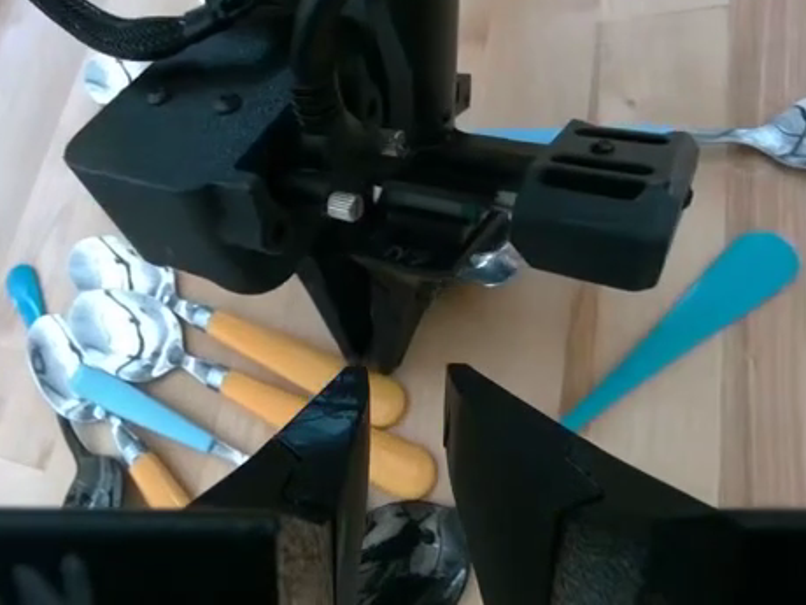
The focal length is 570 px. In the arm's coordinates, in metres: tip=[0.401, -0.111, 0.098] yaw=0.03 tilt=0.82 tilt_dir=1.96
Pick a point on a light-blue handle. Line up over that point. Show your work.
Light-blue handle: pixel (100, 388)
Going straight down, the gripper lands at: (479, 459)
Error right in the picture ≈ -0.172 m
Error up in the picture ≈ 0.038 m
Picture right, in the arm's axes = (cos(yaw), sin(yaw)) = (cos(0.03), sin(0.03)) = (1.000, 0.030)
Picture up, in the arm's axes = (-sin(yaw), cos(yaw)) = (-0.030, 1.000)
Move = error right · picture right + error up · picture up = -0.172 · (1.000, 0.030) + 0.038 · (-0.030, 1.000) = (-0.173, 0.033) m
Target = tip + move = (0.401, -0.111) + (-0.173, 0.033) = (0.228, -0.078) m
Distance to move = √((-0.173)² + 0.033²) = 0.176 m
Lined up already (within 0.02 m)? 0.176 ≥ 0.02, so no
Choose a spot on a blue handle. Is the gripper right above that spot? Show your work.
Blue handle: pixel (21, 281)
Going straight down, the gripper lands at: (479, 459)
Error right in the picture ≈ -0.258 m
Error up in the picture ≈ 0.112 m
Picture right, in the arm's axes = (cos(yaw), sin(yaw)) = (cos(0.03), sin(0.03)) = (1.000, 0.030)
Picture up, in the arm's axes = (-sin(yaw), cos(yaw)) = (-0.030, 1.000)
Move = error right · picture right + error up · picture up = -0.258 · (1.000, 0.030) + 0.112 · (-0.030, 1.000) = (-0.261, 0.104) m
Target = tip + move = (0.401, -0.111) + (-0.261, 0.104) = (0.140, -0.007) m
Distance to move = √((-0.261)² + 0.104²) = 0.281 m
Lined up (within 0.02 m)? 0.281 ≥ 0.02, so no
